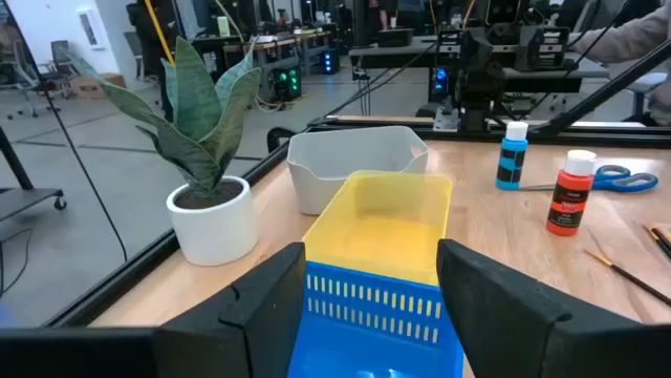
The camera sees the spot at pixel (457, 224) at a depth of 44 cm.
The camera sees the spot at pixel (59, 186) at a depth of 290 cm.
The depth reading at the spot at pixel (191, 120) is 34 cm.
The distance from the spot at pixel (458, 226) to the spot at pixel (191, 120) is 34 cm.
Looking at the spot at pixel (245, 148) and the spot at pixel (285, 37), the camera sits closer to the spot at pixel (245, 148).
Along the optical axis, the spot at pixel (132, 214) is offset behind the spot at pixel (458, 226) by 190 cm.
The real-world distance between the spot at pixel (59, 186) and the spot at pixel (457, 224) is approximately 355 cm.
